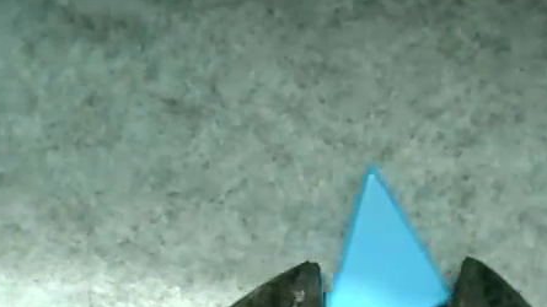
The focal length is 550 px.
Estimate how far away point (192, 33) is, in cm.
13.9
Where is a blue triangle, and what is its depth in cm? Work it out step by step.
Pixel: (387, 285)
Edge pixels: (337, 274), (439, 306)
Span in the image = √((439 − 337)² + (306 − 274)²) = 107 px
Actual span ≈ 2.2 cm
Depth = focal length × actual span ÷ span in the image = 550 × 2.2 ÷ 107 = 11.3 cm
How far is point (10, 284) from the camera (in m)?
0.127
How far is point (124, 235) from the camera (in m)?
0.129
